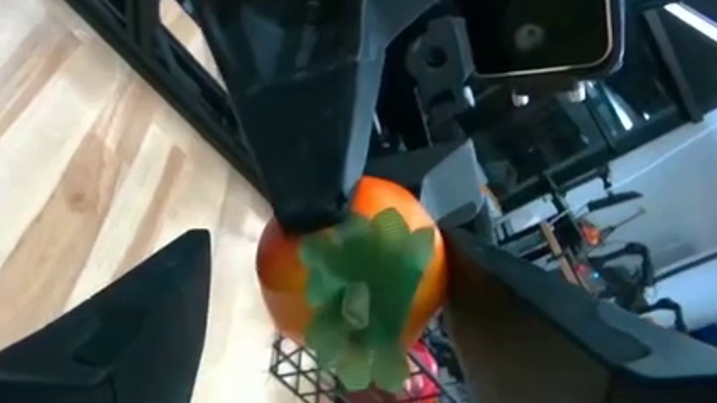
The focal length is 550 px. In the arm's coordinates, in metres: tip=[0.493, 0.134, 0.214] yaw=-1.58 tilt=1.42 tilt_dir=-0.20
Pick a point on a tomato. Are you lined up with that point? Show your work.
Tomato: pixel (383, 195)
Going straight down, the gripper lands at: (338, 257)
Error right in the image ≈ -0.010 m, after correcting for the viewing angle (in raw pixels, the point is right of the landing spot)
Error up in the image ≈ -0.004 m
Image right, in the arm's axes = (cos(yaw), sin(yaw)) = (cos(-1.58), sin(-1.58)) = (-0.009, -1.000)
Image up, in the arm's axes = (-sin(yaw), cos(yaw)) = (1.000, -0.009)
Move = error right × image right + error up × image up = -0.010 × (-0.009, -1.000) + (-0.004) × (1.000, -0.009) = (-0.004, 0.010) m
New position = tip + move = (0.493, 0.134) + (-0.004, 0.010) = (0.489, 0.144) m
Distance to move = √((-0.004)² + 0.010²) = 0.011 m
Lined up (within 0.02 m)? 0.011 < 0.02, so yes
